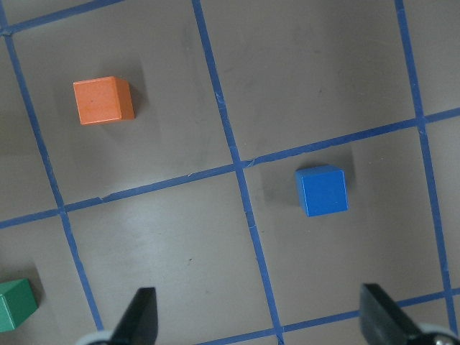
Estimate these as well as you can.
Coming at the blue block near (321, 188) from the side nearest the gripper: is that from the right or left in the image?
Left.
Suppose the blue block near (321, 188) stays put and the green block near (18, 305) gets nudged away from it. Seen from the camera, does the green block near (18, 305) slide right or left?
Left.
